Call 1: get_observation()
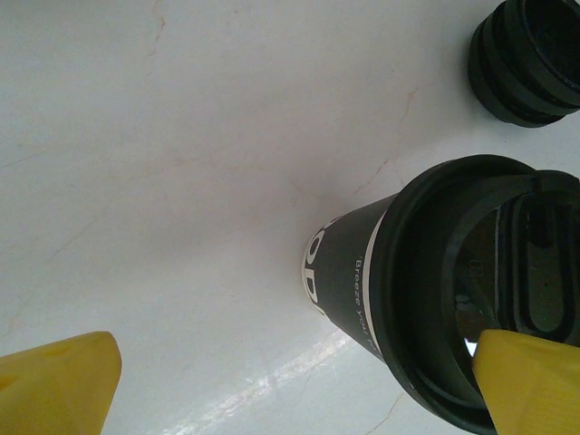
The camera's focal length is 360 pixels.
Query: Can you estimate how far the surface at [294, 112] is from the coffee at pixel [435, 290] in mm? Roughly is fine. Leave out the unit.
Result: 153
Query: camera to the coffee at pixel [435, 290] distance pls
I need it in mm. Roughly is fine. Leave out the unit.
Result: 95
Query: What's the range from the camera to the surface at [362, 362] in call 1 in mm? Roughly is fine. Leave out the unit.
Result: 220
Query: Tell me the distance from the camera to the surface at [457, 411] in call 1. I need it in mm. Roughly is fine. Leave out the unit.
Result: 100
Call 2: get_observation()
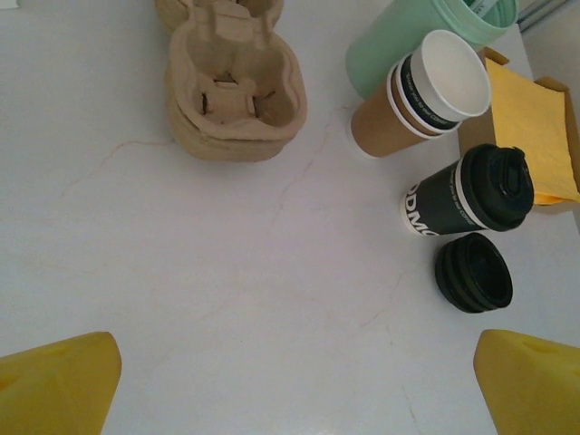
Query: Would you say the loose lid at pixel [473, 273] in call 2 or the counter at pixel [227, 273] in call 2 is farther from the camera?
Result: loose lid
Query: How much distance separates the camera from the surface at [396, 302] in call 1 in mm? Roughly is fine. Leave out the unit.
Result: 104
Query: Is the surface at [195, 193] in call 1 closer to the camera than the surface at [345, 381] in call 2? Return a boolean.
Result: True
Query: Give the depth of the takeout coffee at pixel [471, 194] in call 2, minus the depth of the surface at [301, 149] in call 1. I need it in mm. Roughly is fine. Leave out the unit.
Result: 115
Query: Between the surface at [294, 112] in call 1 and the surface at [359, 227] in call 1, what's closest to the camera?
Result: surface at [359, 227] in call 1
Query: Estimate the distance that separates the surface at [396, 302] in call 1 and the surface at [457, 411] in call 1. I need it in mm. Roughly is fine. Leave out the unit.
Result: 35
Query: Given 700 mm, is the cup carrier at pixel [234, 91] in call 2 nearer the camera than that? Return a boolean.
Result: True
